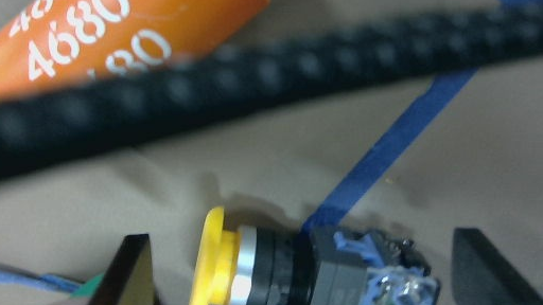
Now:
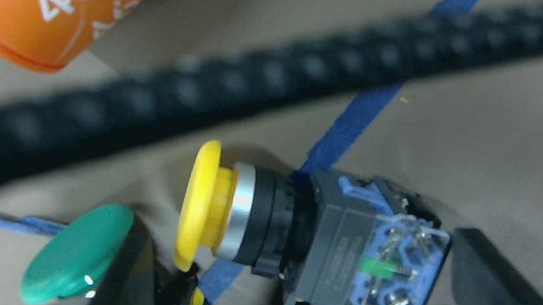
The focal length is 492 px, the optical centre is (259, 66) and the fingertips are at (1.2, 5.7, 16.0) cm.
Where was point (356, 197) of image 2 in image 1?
[349, 251]
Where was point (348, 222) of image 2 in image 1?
[342, 277]
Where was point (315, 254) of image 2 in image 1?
out of view
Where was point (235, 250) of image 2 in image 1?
out of view
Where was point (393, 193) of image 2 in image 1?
[387, 242]
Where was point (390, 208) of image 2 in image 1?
[382, 259]
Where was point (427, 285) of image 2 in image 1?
out of view
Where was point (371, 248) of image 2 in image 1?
[366, 298]
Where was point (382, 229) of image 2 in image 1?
[374, 280]
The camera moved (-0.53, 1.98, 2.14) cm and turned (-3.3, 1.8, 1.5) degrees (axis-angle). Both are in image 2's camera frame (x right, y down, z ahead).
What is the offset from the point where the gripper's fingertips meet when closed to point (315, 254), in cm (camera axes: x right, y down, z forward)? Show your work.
Match in image 1: out of view, so can't triangulate
Estimated depth ≈ 14.2 cm
Right of the camera = (x − centre x) × depth / focal length = (315 − 259) × 14.2 / 492 = 1.6 cm
Down from the camera = (y − centre y) × depth / focal length = (254 − 66) × 14.2 / 492 = 5.4 cm
Offset = (right, down, depth) − fingertips = (1.6, 5.4, 14.2) − (1.2, 5.7, 16.0) = (0.4, -0.3, -1.8) cm
Between the fingers? yes
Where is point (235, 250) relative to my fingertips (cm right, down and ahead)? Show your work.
Match in image 1: out of view, so can't triangulate
Estimated depth ≈ 14.1 cm
Right of the camera = (x − centre x) × depth / focal length = (235 − 259) × 14.1 / 492 = -0.7 cm
Down from the camera = (y − centre y) × depth / focal length = (250 − 66) × 14.1 / 492 = 5.3 cm
Offset = (right, down, depth) − fingertips = (-0.7, 5.3, 14.1) − (1.2, 5.7, 16.0) = (-1.9, -0.4, -1.9) cm
Between the fingers? yes
